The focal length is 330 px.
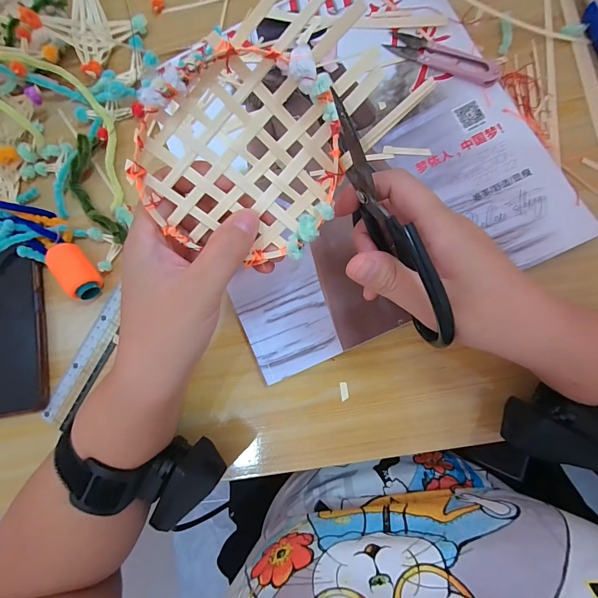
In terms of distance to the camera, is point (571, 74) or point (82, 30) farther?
point (82, 30)

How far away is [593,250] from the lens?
26.2 centimetres

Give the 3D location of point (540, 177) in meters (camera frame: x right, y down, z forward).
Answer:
(0.195, -0.098, 0.265)

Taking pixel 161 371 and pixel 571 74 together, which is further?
pixel 571 74

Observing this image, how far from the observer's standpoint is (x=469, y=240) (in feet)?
0.575

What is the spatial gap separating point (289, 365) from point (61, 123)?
1.116 feet

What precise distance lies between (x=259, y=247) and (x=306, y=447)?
0.175m

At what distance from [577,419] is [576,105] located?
0.254 metres

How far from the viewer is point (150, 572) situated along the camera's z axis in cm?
56.9

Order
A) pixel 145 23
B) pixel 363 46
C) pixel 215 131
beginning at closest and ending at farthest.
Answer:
1. pixel 215 131
2. pixel 363 46
3. pixel 145 23

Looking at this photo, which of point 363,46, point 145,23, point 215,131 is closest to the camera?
point 215,131

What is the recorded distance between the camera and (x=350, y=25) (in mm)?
305

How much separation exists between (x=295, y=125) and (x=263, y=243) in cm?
6.5

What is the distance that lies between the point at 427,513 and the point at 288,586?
99 mm

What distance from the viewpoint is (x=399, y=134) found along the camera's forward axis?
0.948 ft

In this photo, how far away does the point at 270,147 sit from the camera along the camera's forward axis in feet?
0.562

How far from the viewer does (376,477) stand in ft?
0.983

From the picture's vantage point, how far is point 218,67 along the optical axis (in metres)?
0.151

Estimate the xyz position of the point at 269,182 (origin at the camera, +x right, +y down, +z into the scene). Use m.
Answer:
(-0.016, -0.064, 0.181)

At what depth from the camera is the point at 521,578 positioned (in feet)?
0.544

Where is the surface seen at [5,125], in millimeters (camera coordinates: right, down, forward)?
(-307, -182, 344)

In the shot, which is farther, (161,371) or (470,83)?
(470,83)

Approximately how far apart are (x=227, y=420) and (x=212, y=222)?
177 mm
